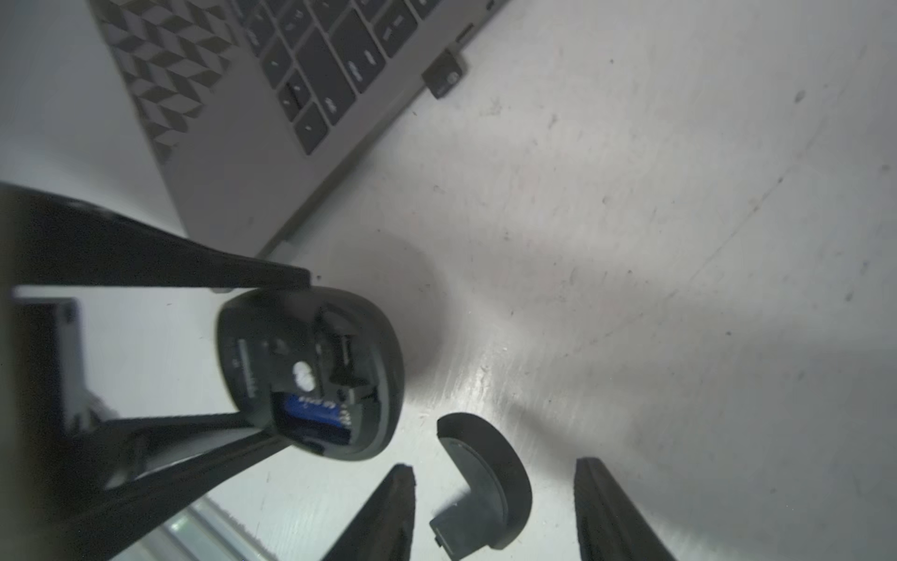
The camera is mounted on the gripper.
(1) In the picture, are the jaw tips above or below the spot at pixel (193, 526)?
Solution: above
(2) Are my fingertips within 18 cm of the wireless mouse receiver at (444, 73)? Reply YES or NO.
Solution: YES
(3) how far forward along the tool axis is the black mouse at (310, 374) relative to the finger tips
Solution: 3.6 cm
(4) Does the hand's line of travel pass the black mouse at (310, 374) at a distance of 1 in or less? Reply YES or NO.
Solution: NO
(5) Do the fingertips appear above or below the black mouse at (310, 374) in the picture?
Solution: below
